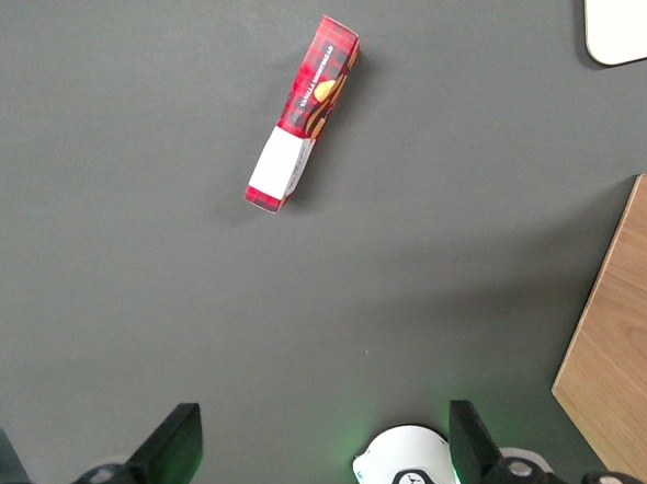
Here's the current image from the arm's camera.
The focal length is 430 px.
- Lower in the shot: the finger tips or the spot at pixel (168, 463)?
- In the shot, the spot at pixel (168, 463) appears lower than the finger tips.
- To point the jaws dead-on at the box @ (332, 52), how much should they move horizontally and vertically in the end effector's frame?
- Move 0.8cm to the left and 22.7cm up.
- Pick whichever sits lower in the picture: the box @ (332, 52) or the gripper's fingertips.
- In the picture, the gripper's fingertips appear lower than the box @ (332, 52).
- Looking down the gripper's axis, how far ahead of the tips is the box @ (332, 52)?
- About 31.4cm along the axis.
